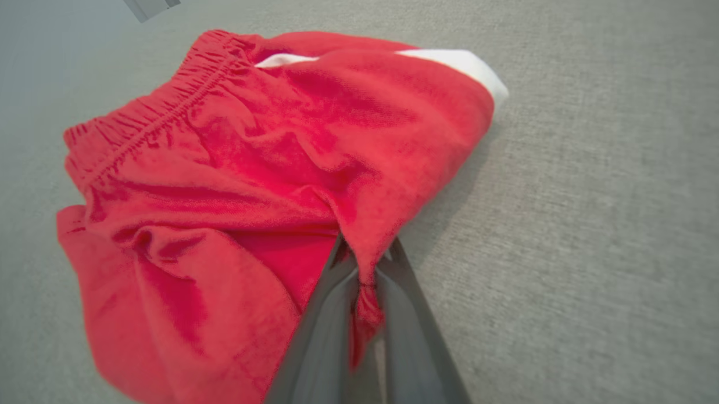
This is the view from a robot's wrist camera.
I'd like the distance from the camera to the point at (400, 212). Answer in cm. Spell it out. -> Nine centimetres
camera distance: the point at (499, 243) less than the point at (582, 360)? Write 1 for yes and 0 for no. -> 0
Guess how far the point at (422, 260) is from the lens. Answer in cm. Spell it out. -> Ten centimetres
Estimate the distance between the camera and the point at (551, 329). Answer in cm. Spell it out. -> Eight centimetres
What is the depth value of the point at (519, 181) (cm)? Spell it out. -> Eleven centimetres
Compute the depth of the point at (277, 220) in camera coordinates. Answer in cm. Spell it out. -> Twelve centimetres
